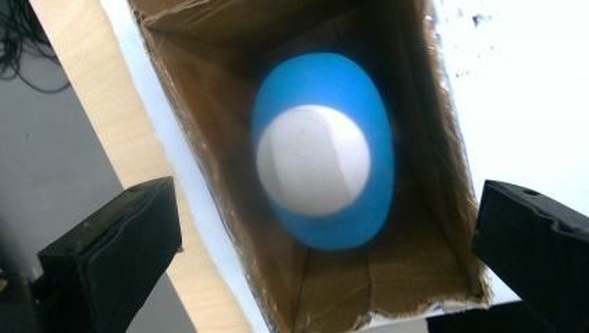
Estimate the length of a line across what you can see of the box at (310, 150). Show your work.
True size ≈ 9.7 cm
Opposite edges: (205, 176), (453, 117)
Size in pixels = √((453 − 205)² + (176 − 117)²) = 255 px
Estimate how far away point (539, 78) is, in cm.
23.5
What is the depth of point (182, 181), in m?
0.326
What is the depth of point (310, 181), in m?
0.091
